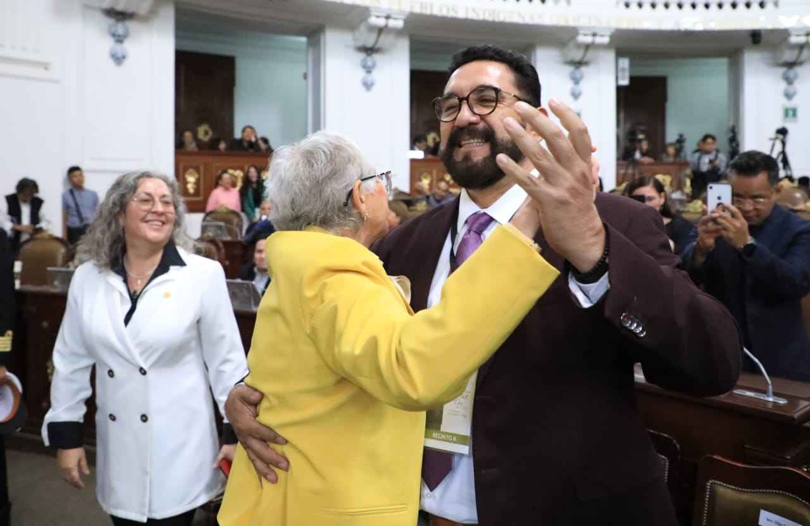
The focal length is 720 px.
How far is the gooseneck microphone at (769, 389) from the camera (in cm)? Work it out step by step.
Opposite edges: (734, 390), (786, 402)
Actual size parallel to the image plane ≈ 16.6 cm
Size in the image = √((786 − 734)² + (402 − 390)²) = 53 px
Depth = focal length × actual size ÷ size in the image = 720 × 16.6 ÷ 53 = 225.5 cm
